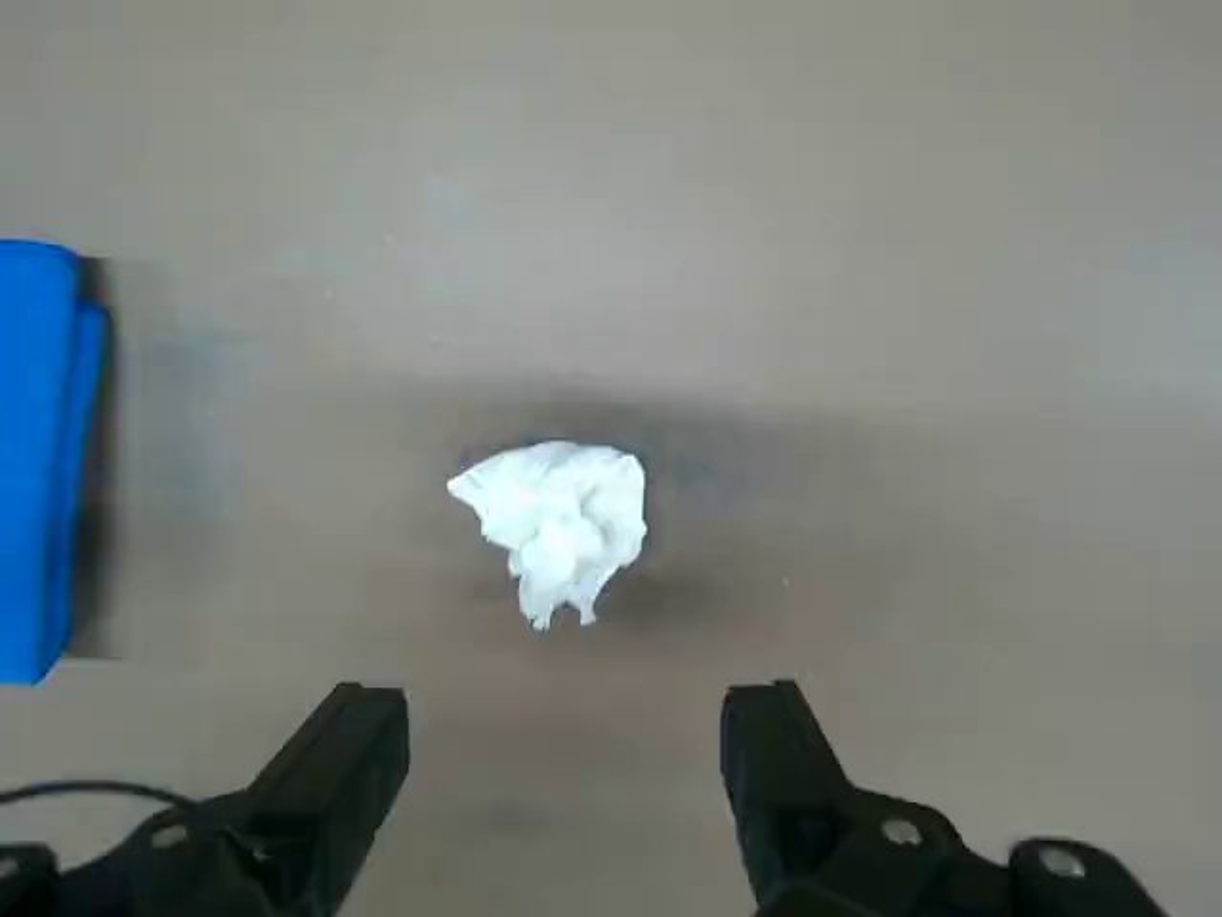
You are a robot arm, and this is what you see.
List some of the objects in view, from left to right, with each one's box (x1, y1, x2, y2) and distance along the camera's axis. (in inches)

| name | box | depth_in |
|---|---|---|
| folded blue cloth | [0, 241, 107, 682] | 11.7 |
| crumpled white tissue | [447, 441, 647, 630] | 12.1 |

